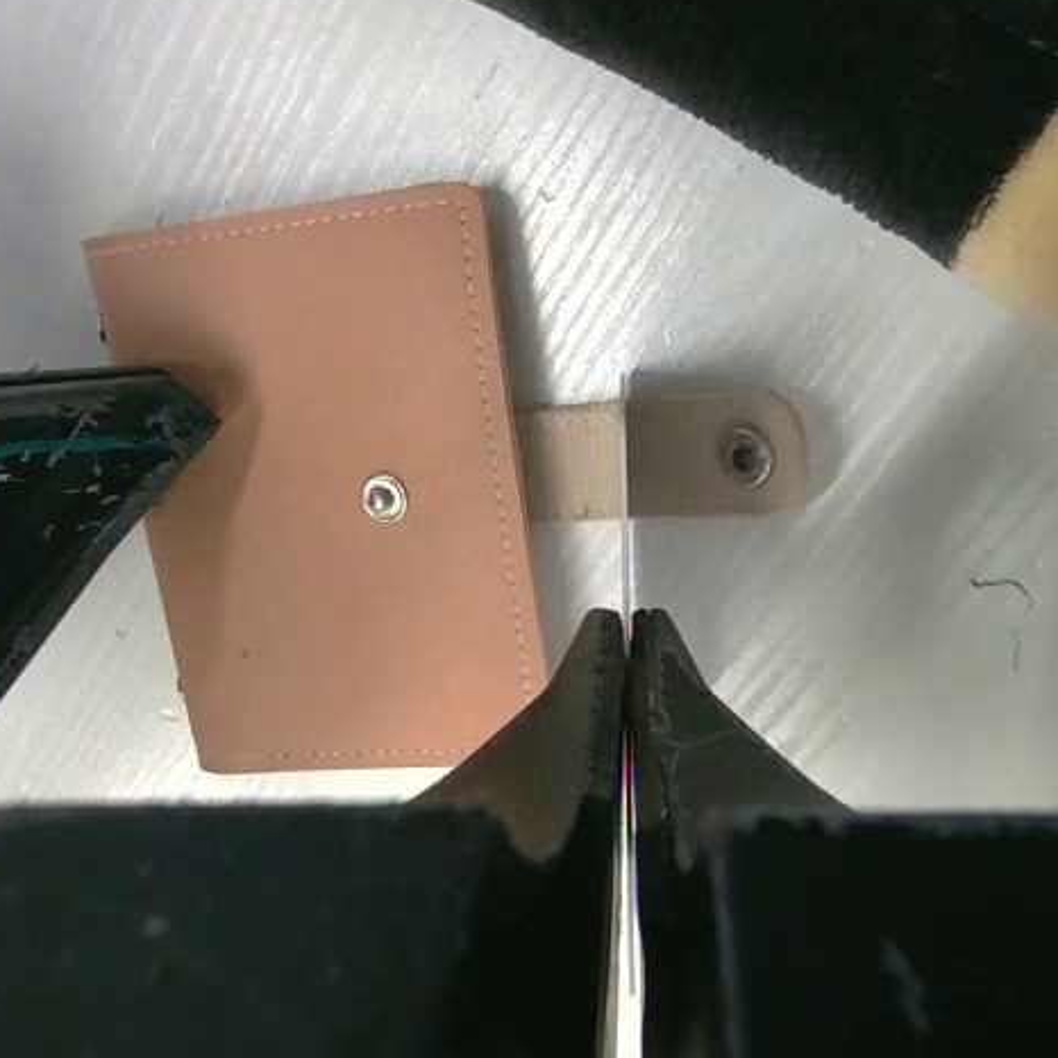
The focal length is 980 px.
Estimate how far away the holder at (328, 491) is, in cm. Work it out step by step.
Real span ≈ 12.3 cm
Edge pixels: (147, 527), (779, 396)
Apparent span = √((779 − 147)² + (527 − 396)²) = 645 px
Depth = focal length × real span ÷ apparent span = 980 × 12.3 ÷ 645 = 18.7 cm
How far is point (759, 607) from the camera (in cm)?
17.9
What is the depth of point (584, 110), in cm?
16.2
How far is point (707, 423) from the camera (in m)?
0.171
